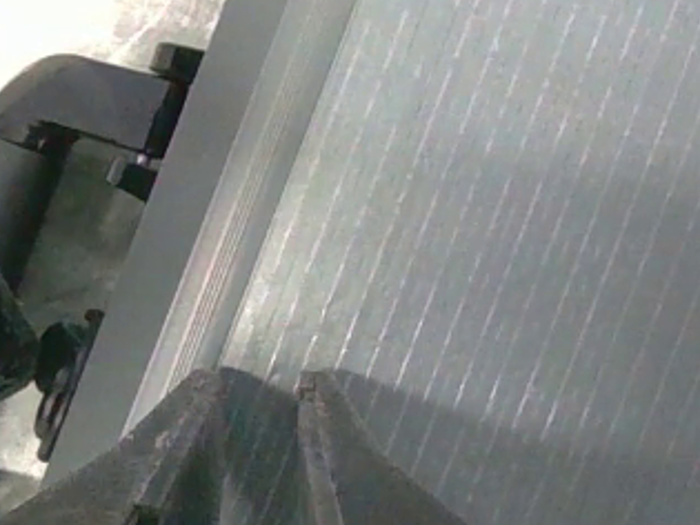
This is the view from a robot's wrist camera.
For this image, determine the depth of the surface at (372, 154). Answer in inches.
The depth is 6.0in.
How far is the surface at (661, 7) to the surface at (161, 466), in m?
Looks like 0.108m.
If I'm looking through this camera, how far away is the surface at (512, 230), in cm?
It's about 15.4cm away.
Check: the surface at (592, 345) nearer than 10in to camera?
Yes
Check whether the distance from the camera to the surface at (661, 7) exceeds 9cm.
Yes
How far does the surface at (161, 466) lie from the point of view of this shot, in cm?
It's about 10.0cm away.
